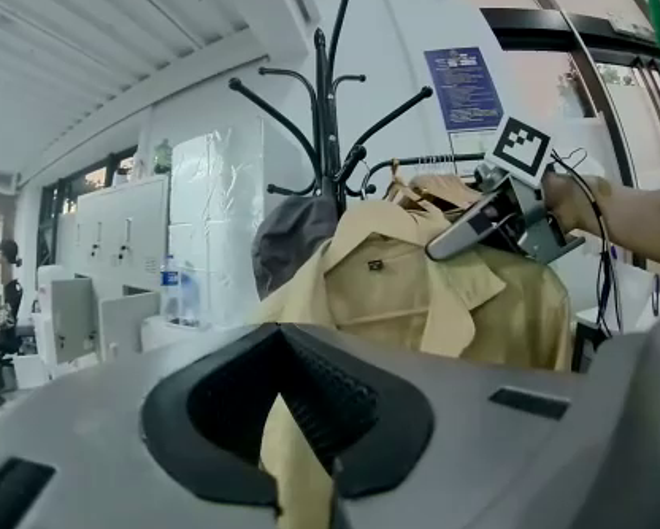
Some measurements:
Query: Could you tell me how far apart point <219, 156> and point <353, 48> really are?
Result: Estimated: 99.6 cm.
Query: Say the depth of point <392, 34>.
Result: Approximately 92.5 cm.
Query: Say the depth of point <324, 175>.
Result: 41.3 cm from the camera.
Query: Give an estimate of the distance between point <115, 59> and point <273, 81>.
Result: Approximately 127.2 cm.
